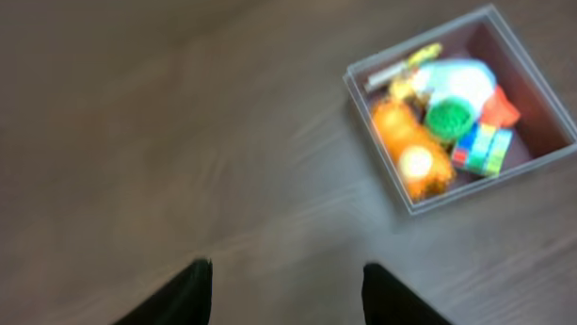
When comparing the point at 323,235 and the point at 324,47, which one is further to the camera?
the point at 324,47

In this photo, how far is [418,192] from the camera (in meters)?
0.38

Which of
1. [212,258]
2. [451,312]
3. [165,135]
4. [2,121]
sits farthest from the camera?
[2,121]

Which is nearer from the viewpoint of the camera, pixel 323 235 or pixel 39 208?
pixel 323 235

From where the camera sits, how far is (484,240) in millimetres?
400

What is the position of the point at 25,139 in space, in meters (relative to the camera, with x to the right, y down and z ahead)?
(-0.534, -0.046, 0.617)

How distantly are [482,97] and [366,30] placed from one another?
21.9 cm

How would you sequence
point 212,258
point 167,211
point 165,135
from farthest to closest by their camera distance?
point 165,135, point 167,211, point 212,258

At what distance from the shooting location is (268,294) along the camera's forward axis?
0.45 m

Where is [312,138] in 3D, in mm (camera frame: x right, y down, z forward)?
(39, -39, 485)

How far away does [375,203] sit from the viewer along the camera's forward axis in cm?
44.2

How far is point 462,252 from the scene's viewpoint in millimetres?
403

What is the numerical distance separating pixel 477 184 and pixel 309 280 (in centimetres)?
26.0

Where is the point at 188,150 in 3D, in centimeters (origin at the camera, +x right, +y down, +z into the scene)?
(-17.2, -2.1, 52.9)

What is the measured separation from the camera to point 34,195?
1.903ft

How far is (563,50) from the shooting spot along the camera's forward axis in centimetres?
43.4

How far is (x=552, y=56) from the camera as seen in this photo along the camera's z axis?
43.5 cm

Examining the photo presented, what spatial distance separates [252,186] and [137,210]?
0.21 m

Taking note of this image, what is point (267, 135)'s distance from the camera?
0.50 m

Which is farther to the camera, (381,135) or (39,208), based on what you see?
(39,208)

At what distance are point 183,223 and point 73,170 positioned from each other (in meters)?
0.26

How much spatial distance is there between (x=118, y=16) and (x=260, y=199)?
50.8cm

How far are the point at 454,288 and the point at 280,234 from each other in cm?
24.4
